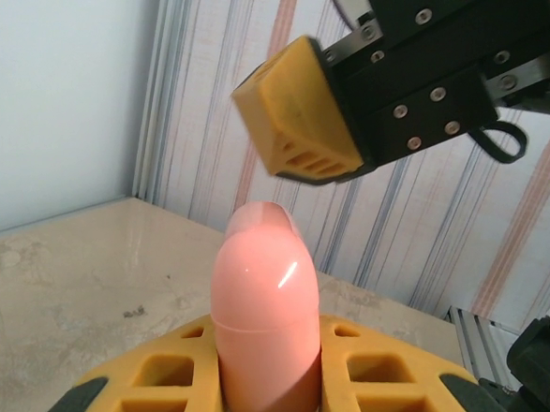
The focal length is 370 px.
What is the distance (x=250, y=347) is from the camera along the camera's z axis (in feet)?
0.210

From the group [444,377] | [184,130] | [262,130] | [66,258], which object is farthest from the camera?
[184,130]

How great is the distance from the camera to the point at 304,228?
30.81 inches

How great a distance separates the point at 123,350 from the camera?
1.334 ft

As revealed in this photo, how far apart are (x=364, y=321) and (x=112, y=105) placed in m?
0.680

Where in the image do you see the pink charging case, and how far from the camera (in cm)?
(266, 315), 6.3 cm

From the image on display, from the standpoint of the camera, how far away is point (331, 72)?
0.510 feet

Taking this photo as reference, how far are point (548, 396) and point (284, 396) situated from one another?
420 millimetres

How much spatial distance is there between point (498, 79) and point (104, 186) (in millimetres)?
878

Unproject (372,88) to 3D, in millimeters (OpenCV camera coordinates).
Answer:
(42, -51, 159)

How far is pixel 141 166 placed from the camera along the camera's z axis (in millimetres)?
869

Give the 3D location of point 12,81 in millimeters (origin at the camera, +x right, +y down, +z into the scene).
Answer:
(-430, -204, 580)

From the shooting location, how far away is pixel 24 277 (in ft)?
1.566

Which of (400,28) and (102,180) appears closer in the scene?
(400,28)

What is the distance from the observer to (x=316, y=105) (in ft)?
0.426

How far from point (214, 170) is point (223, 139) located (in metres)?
0.076

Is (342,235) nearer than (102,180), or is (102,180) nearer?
(342,235)

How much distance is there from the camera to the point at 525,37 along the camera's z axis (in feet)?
0.433
